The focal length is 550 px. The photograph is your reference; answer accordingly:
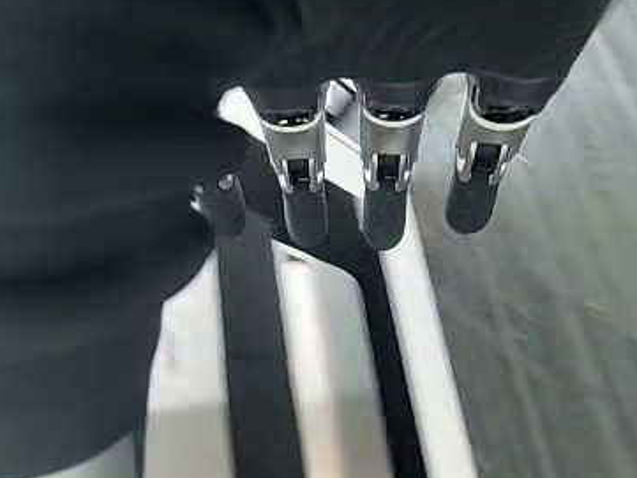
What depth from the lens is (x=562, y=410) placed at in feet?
2.102

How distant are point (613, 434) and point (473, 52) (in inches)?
25.64

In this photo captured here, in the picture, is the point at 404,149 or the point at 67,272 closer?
the point at 67,272

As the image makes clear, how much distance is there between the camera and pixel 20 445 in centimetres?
6.5

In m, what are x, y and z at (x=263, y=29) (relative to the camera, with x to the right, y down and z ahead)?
(-0.006, -0.022, 0.063)

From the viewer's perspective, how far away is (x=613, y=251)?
647 millimetres

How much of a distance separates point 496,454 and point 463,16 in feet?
2.112

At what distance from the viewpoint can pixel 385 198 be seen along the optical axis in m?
0.154

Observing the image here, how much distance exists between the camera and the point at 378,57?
77 millimetres

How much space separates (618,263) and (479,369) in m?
0.201

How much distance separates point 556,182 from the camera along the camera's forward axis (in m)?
0.715

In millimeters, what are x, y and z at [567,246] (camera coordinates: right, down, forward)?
(308, 10, 684)

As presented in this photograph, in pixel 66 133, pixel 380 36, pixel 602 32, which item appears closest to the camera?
pixel 66 133

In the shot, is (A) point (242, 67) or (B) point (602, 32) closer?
(A) point (242, 67)

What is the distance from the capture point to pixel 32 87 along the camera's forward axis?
0.163 ft

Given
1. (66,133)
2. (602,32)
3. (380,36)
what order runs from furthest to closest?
(602,32)
(380,36)
(66,133)

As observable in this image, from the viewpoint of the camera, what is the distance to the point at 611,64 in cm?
70.7

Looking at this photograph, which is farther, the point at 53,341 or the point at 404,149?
the point at 404,149

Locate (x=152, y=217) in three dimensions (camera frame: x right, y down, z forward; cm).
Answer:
(-1.8, -0.2, 6.2)

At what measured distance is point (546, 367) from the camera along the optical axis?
66.5 centimetres

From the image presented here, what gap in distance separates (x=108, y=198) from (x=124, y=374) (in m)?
0.024

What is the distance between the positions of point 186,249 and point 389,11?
0.038 m
